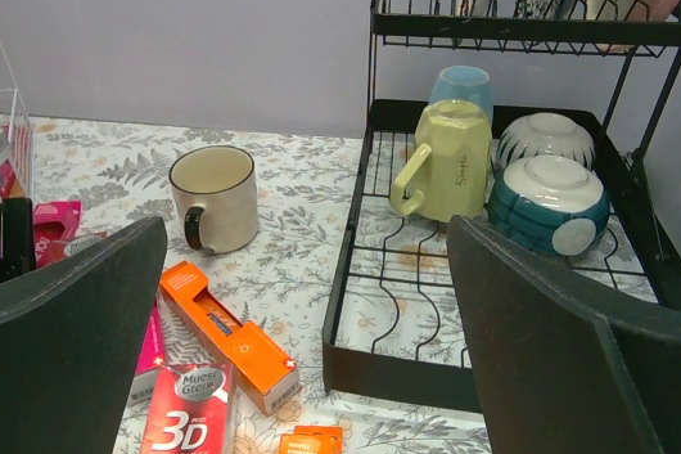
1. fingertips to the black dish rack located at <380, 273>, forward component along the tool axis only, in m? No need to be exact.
0.16 m.
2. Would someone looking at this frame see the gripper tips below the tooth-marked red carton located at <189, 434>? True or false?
False.
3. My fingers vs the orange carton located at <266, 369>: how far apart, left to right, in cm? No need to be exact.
Left 3 cm.
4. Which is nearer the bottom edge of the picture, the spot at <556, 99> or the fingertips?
The fingertips.
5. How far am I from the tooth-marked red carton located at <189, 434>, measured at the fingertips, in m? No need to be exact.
0.27 m.
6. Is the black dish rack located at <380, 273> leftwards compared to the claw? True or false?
False.
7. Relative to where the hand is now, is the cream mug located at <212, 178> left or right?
Left.
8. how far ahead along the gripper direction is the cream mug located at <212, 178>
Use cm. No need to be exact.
26 cm.
